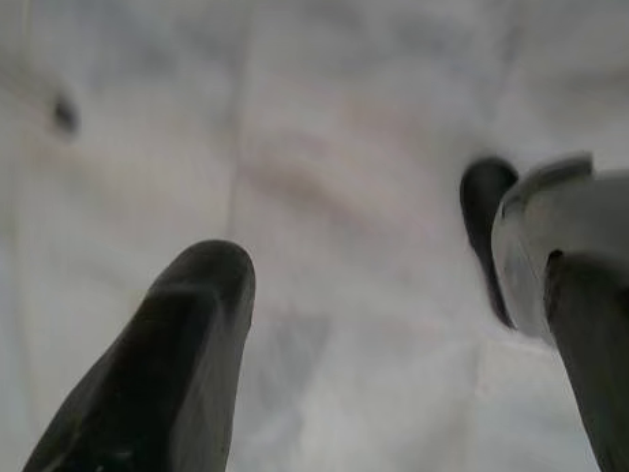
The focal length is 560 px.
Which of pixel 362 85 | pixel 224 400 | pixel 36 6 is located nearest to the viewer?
pixel 224 400

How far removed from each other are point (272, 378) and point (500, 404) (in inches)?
10.90

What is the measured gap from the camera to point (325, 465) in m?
0.710

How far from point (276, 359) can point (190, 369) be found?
64.2 centimetres

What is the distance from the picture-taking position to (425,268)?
2.094 ft

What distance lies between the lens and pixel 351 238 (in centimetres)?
64.6

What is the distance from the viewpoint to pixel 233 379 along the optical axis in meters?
0.089

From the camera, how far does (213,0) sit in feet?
2.035

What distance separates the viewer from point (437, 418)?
0.673 metres

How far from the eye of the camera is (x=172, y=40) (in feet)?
2.096

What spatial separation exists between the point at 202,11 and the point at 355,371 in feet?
1.499

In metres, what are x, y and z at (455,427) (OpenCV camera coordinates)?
(0.170, 0.232, 0.671)

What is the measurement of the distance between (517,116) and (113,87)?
0.473m

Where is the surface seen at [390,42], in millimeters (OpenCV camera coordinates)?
(84, -212, 596)

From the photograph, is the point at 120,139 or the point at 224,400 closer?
the point at 224,400

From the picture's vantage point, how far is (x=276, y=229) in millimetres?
660

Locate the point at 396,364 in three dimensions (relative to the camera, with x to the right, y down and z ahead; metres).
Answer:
(0.099, 0.154, 0.667)

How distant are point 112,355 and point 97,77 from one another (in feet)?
2.277

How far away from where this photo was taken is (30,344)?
0.847 m

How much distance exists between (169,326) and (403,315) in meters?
0.603

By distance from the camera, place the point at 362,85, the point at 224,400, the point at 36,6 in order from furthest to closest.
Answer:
1. the point at 36,6
2. the point at 362,85
3. the point at 224,400

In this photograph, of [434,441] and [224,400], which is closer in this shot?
[224,400]

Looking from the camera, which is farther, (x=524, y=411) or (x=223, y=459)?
(x=524, y=411)
